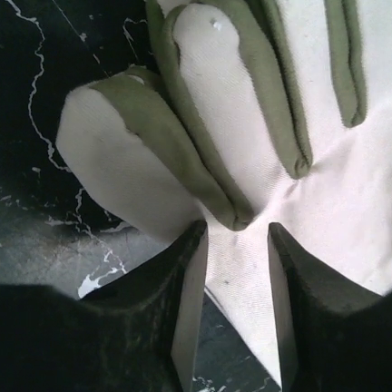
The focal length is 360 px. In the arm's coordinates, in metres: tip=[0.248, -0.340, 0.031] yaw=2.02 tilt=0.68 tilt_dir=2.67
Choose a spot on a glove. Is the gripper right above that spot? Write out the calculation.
Glove: at (364, 172)
Going straight down, the gripper lands at: (237, 229)
Gap right in the image ≈ 0.069 m
Gap up in the image ≈ 0.010 m
Image right, in the arm's axes = (cos(yaw), sin(yaw)) = (cos(2.02), sin(2.02)) = (-0.434, 0.901)
Image up, in the arm's axes = (-sin(yaw), cos(yaw)) = (-0.901, -0.434)
Move = gap right · image right + gap up · image up = 0.069 · (-0.434, 0.901) + 0.010 · (-0.901, -0.434) = (-0.039, 0.058) m
New position = tip + move = (0.248, -0.340) + (-0.039, 0.058) = (0.209, -0.282) m
Distance to move = √((-0.039)² + 0.058²) = 0.070 m
Lined up (within 0.02 m)? 0.070 ≥ 0.02, so no
